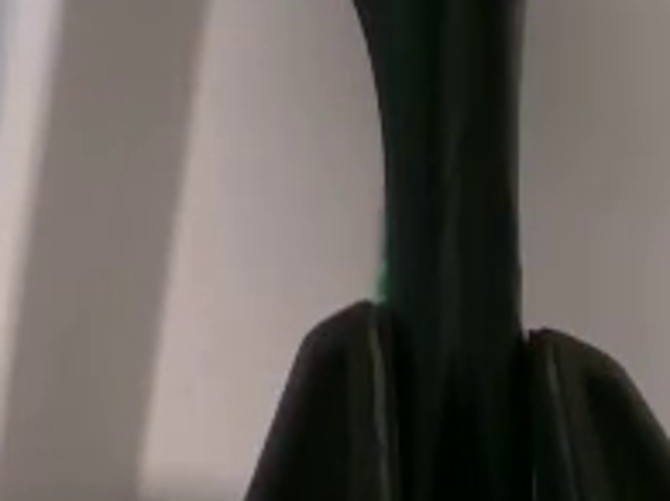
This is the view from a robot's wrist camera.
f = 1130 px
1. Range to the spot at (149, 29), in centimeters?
46.7
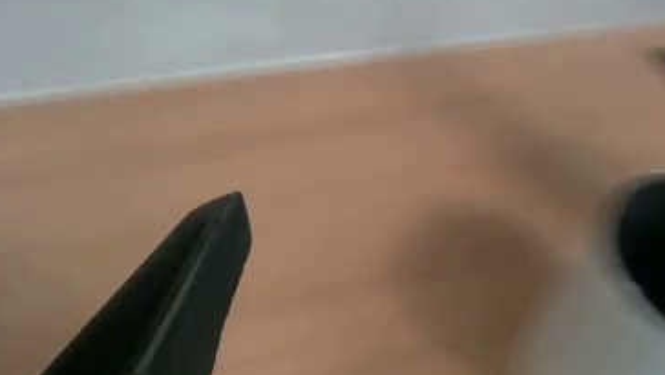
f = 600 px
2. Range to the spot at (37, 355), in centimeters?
51.0
